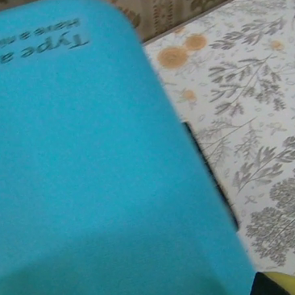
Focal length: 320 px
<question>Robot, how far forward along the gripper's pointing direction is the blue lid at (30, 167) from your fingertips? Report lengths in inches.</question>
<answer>Approximately 2.4 in.</answer>
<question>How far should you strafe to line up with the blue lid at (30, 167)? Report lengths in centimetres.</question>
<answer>Left by 4.0 cm.</answer>
